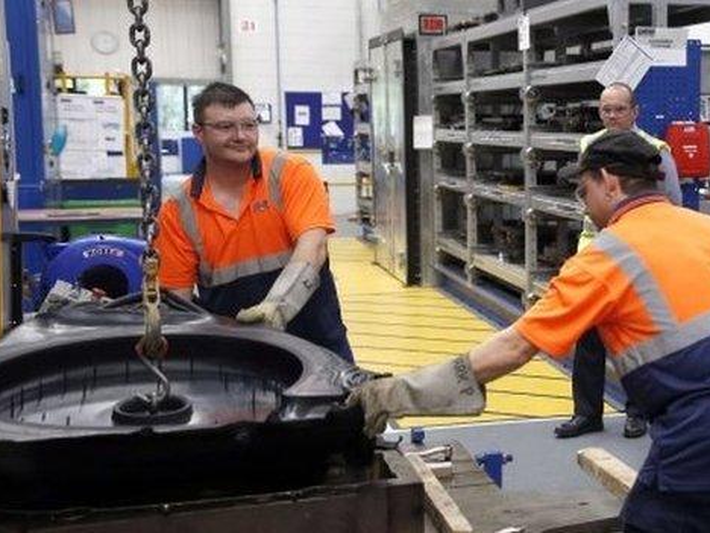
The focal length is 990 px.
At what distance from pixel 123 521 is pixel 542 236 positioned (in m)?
6.23

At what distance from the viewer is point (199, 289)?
3363 mm

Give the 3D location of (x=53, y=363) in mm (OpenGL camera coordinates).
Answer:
(-647, -209, -2161)

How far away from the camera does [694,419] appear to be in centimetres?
214

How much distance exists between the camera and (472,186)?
8223mm

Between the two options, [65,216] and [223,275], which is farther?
[65,216]

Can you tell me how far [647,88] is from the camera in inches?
200

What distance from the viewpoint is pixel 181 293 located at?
10.4 feet

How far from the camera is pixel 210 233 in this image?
127 inches

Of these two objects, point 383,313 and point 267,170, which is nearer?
point 267,170

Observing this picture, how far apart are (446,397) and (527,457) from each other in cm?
271

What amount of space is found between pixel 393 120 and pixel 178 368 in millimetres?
7573

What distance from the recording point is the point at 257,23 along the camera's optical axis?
53.6 feet

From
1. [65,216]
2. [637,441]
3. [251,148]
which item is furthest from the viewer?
[65,216]

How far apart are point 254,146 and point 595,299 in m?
1.38

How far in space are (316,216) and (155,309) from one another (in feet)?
3.91

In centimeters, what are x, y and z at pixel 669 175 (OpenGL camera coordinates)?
(133, 38, -412)

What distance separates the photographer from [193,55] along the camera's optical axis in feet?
53.8

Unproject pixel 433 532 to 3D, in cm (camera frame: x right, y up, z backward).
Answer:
(20, -67, -250)

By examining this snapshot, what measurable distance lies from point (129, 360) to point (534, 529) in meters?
1.13

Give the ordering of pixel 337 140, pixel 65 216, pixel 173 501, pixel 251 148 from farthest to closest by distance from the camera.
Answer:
pixel 337 140, pixel 65 216, pixel 251 148, pixel 173 501

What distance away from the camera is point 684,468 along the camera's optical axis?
7.10ft

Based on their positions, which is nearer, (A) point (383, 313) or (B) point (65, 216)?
(B) point (65, 216)
